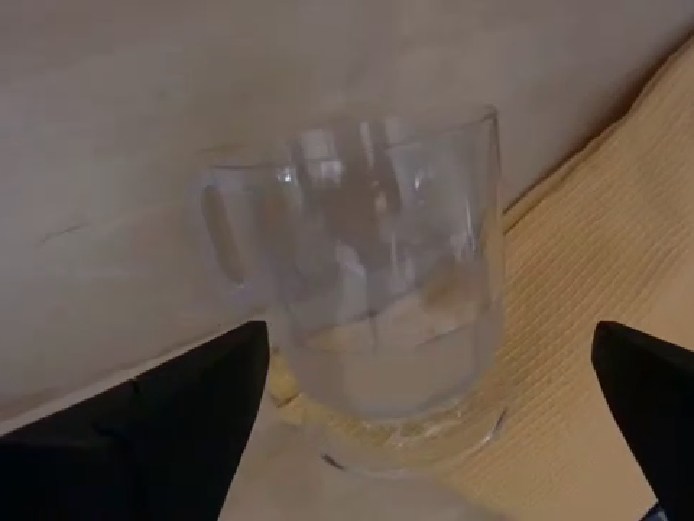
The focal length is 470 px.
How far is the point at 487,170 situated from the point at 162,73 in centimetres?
10.9

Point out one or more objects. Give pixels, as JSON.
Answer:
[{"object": "clear glass mug", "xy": [369, 275]}]

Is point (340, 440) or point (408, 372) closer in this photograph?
point (408, 372)

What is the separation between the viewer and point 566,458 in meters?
0.180

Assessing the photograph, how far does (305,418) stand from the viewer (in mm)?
185

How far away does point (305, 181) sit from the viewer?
15.6cm

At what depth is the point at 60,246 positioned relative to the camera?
155mm

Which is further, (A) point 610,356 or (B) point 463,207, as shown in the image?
(B) point 463,207

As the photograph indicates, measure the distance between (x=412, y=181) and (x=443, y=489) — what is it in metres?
0.157

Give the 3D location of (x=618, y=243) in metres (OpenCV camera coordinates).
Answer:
(0.104, -0.006, 0.170)

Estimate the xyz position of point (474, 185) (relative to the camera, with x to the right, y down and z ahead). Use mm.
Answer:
(45, -26, 161)

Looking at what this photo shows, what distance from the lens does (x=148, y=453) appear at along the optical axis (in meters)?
0.066

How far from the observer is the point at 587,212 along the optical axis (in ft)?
0.550

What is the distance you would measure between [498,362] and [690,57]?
5.25 inches

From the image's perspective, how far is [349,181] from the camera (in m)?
0.155

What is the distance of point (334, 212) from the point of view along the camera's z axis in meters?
0.156

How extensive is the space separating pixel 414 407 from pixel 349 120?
10.2 cm
